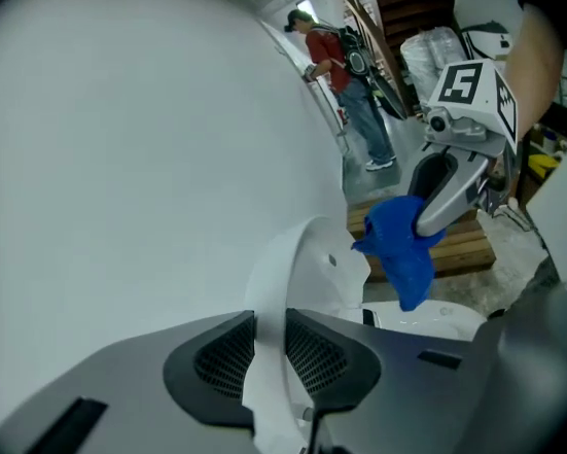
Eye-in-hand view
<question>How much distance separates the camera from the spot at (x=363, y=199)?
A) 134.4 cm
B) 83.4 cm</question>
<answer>A) 134.4 cm</answer>
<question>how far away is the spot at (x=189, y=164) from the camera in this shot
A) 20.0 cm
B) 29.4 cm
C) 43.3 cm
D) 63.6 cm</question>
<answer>B) 29.4 cm</answer>
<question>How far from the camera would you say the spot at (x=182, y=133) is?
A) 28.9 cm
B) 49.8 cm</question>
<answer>A) 28.9 cm</answer>
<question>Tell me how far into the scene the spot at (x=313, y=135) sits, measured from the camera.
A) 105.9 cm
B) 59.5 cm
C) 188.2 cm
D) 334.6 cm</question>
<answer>A) 105.9 cm</answer>
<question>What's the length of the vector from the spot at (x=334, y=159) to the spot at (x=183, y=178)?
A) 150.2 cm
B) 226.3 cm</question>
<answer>A) 150.2 cm</answer>
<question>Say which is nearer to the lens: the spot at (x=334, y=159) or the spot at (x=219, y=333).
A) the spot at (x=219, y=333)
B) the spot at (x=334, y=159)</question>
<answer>A) the spot at (x=219, y=333)</answer>
